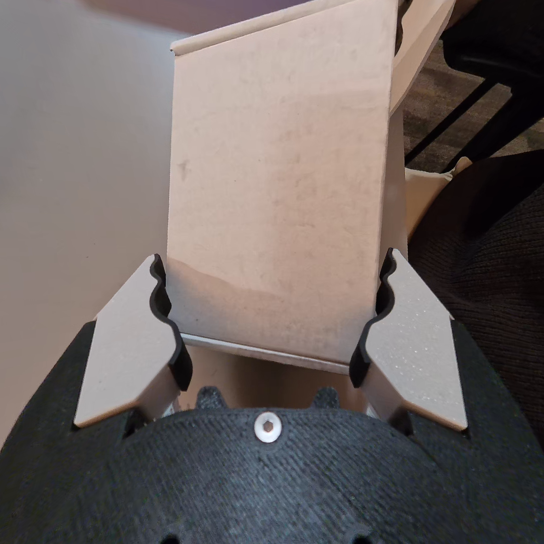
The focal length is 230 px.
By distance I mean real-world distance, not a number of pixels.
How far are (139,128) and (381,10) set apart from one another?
0.19 meters

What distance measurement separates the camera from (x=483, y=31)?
0.756 ft

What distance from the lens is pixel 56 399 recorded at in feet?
0.19

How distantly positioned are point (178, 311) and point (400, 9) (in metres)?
0.21

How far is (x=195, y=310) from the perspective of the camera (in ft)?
0.38

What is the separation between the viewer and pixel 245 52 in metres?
0.10

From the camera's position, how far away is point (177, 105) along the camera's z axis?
117 millimetres

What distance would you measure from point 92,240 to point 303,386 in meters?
0.19

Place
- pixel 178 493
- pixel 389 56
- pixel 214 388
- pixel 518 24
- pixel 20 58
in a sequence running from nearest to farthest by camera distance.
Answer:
1. pixel 178 493
2. pixel 214 388
3. pixel 389 56
4. pixel 20 58
5. pixel 518 24

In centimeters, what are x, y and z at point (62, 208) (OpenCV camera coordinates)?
(-15.7, -4.7, 17.1)

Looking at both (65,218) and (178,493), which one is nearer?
(178,493)

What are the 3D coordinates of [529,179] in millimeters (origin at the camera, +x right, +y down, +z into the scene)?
(315, -113, 279)

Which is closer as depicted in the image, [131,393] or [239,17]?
[131,393]

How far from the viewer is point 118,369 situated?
0.216 ft

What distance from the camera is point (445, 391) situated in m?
0.06

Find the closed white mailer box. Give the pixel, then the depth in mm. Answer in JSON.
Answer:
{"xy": [279, 188], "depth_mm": 101}

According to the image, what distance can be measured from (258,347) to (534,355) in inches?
9.81

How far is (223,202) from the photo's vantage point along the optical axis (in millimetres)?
110
